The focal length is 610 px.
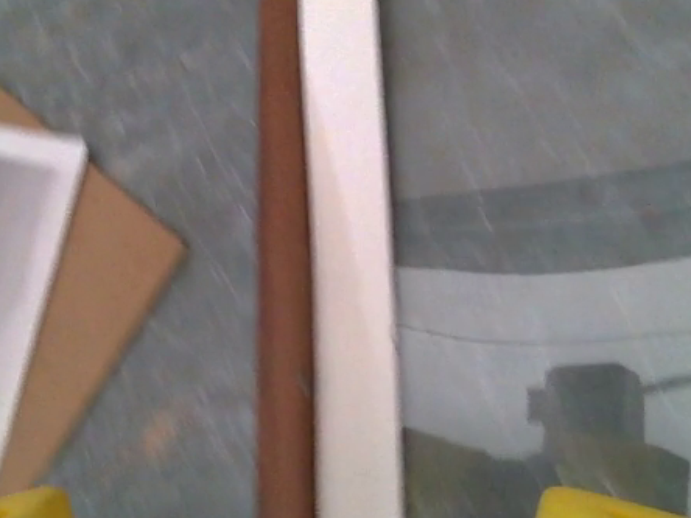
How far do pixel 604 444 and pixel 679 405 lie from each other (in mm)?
20

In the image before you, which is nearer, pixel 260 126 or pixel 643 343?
pixel 643 343

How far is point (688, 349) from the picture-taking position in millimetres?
154

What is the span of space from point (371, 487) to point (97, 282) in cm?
12.9

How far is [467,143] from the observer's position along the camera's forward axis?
185 millimetres

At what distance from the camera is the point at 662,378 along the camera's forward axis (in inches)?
6.08

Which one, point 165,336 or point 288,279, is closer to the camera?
point 288,279

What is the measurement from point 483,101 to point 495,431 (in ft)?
0.312

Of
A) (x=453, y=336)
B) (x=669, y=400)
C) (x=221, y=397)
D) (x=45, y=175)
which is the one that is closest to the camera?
(x=669, y=400)

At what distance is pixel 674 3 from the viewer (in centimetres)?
17.1

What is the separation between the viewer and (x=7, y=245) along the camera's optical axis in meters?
0.250

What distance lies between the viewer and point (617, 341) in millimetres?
160

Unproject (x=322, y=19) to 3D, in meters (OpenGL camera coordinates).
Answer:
(-0.008, 0.078, -0.202)

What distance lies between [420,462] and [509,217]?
74mm

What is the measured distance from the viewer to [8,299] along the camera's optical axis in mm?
243

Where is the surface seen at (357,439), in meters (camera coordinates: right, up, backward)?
(0.003, -0.053, -0.178)

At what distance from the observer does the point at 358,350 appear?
0.596 ft

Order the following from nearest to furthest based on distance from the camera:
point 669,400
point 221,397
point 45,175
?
1. point 669,400
2. point 221,397
3. point 45,175

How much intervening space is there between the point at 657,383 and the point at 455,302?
54 millimetres

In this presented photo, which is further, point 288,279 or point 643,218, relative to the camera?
point 288,279

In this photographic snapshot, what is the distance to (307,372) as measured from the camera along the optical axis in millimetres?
181

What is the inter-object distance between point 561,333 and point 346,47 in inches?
4.33

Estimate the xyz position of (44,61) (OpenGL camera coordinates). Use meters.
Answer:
(-0.134, 0.088, -0.264)
